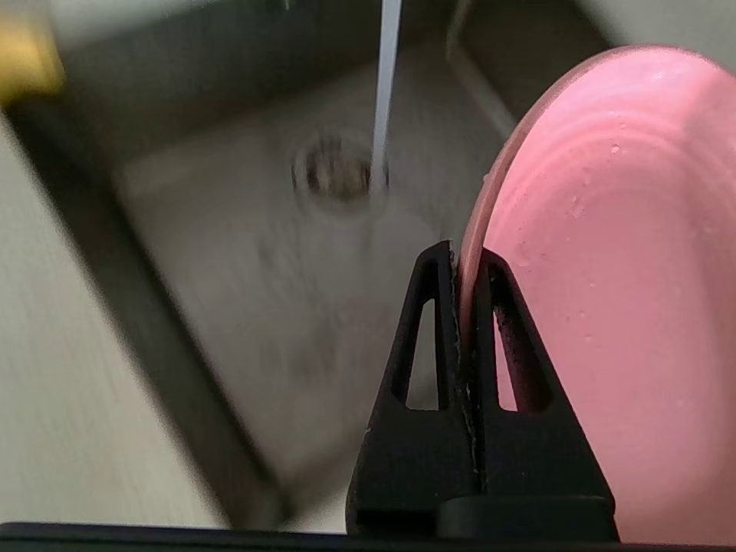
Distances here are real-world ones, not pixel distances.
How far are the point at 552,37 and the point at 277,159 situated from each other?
33.3 cm

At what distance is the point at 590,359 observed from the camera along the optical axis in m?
0.187

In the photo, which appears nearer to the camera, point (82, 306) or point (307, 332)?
point (82, 306)

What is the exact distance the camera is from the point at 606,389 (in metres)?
0.189

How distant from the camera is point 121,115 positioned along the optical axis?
45.1 cm

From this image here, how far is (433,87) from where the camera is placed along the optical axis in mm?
647

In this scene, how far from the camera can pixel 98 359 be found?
1.093 feet

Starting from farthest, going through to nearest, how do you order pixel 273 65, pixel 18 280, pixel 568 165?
pixel 273 65 > pixel 18 280 > pixel 568 165

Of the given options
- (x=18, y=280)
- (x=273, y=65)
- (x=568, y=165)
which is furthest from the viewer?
(x=273, y=65)

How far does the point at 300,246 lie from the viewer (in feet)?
1.872

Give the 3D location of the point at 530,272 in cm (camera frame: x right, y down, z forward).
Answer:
(5.8, -0.1, 17.5)

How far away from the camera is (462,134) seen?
640 mm

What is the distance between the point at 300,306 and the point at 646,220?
0.408 m

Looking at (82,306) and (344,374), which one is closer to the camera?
(82,306)

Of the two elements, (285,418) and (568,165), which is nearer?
(568,165)

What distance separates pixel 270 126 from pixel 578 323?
18.94 inches

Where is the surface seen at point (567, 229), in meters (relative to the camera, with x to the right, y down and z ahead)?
(0.075, -0.018, 0.184)

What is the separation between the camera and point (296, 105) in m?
0.583

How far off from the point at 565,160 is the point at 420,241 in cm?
41.4

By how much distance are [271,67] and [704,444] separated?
0.473 metres

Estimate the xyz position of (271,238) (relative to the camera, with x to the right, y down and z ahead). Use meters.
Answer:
(-0.106, -0.042, 0.567)

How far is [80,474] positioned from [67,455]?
1.4cm

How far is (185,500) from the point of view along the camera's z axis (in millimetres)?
316
